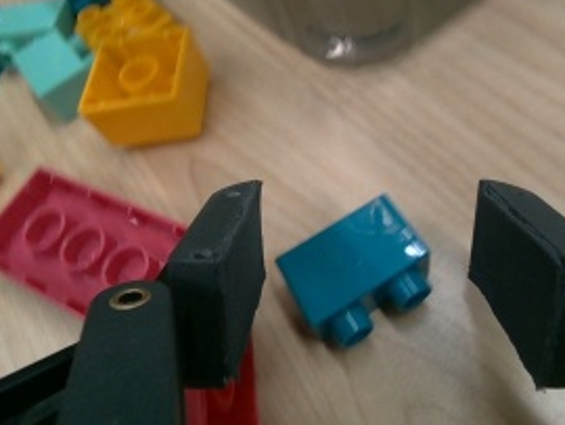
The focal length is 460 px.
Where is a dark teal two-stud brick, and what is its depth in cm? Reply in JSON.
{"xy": [356, 269], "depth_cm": 10.6}
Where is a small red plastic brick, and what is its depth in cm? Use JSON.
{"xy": [72, 241], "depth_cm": 12.5}
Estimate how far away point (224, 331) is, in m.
0.07
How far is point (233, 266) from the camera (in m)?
0.07
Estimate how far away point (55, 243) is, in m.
0.13
